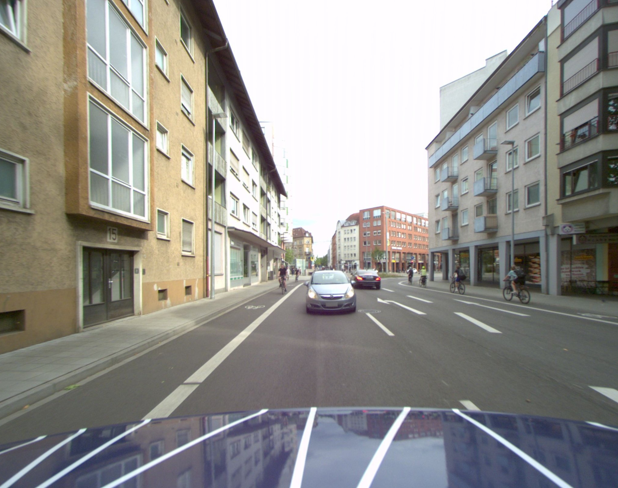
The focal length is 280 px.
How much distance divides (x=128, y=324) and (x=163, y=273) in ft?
7.77

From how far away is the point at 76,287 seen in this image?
6076mm

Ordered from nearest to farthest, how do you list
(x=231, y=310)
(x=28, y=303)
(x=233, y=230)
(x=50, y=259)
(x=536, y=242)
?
(x=28, y=303) < (x=50, y=259) < (x=231, y=310) < (x=233, y=230) < (x=536, y=242)

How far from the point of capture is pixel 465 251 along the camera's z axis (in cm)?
2962

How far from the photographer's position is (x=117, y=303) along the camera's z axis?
26.7ft

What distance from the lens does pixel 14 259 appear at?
495 cm

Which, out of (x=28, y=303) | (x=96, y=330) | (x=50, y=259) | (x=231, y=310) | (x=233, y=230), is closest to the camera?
(x=28, y=303)

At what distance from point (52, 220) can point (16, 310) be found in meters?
1.84

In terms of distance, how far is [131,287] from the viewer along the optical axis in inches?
319

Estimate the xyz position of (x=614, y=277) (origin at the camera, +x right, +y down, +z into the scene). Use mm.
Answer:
(16468, 1858, 14505)

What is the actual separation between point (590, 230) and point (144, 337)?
61.2ft

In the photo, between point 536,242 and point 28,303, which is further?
point 536,242

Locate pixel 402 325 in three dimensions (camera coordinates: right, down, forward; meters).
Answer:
(2.70, 2.37, 7.79)

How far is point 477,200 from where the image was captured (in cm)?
2265

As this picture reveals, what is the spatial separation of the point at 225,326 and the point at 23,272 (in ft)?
14.4

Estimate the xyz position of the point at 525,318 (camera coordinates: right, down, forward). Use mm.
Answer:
(7282, 2537, 8969)

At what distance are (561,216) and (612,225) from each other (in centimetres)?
266

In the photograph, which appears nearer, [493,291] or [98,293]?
[98,293]

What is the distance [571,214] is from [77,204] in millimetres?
19002

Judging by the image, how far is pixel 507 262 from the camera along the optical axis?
61.6ft

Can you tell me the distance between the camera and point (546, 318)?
923 cm

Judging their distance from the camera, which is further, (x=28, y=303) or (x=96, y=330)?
(x=96, y=330)

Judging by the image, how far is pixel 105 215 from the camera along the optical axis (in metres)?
6.81
